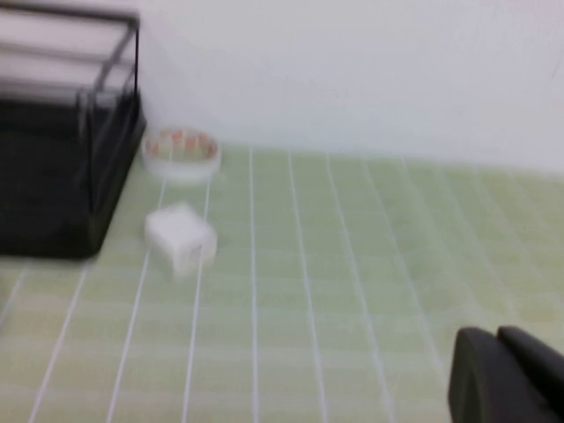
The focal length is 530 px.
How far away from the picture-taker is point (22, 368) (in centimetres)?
37.5

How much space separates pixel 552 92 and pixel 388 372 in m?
0.47

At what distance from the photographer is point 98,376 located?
0.38m

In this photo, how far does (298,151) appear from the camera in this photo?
690mm

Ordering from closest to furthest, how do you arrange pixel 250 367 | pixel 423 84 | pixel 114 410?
pixel 114 410 < pixel 250 367 < pixel 423 84

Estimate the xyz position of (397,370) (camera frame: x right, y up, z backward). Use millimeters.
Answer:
(91, -116, -420)

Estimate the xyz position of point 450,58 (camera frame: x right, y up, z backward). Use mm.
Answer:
(207, 200, -655)

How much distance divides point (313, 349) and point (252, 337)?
0.05 metres

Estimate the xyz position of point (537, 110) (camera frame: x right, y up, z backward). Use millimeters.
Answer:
(332, 145, -697)

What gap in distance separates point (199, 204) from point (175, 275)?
0.383 feet

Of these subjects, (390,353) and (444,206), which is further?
(444,206)

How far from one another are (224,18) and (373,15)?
172mm

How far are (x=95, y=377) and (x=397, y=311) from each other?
0.25 meters

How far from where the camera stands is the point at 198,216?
54.7 centimetres

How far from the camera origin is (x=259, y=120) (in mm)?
693

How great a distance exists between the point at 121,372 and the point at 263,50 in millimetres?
418

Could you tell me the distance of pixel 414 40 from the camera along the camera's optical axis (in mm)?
640

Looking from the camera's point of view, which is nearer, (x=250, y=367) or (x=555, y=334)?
(x=250, y=367)

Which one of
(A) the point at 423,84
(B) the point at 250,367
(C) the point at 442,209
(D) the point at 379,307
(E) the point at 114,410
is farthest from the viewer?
(A) the point at 423,84

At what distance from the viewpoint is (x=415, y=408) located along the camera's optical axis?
395 millimetres

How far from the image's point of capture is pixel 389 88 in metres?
0.67

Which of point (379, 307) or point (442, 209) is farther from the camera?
point (442, 209)

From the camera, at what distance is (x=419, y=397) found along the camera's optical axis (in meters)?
0.40
